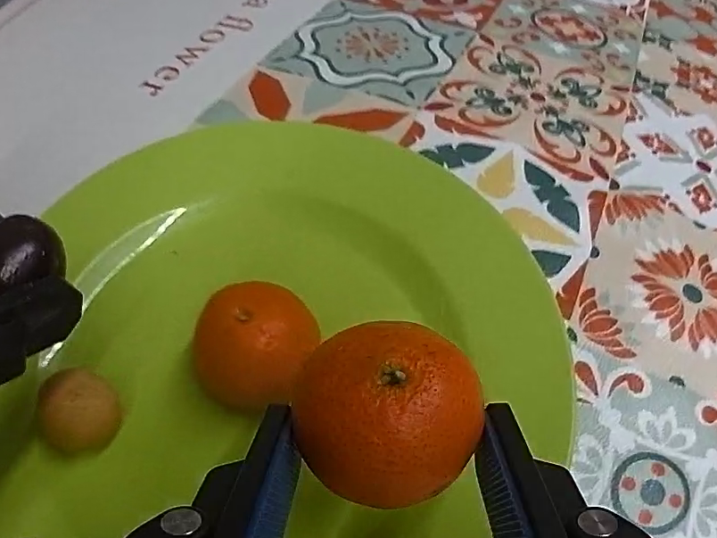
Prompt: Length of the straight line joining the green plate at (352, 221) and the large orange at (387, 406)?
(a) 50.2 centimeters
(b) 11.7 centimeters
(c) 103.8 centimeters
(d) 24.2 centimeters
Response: b

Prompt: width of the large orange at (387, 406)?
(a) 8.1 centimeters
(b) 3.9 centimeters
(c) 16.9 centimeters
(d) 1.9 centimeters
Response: b

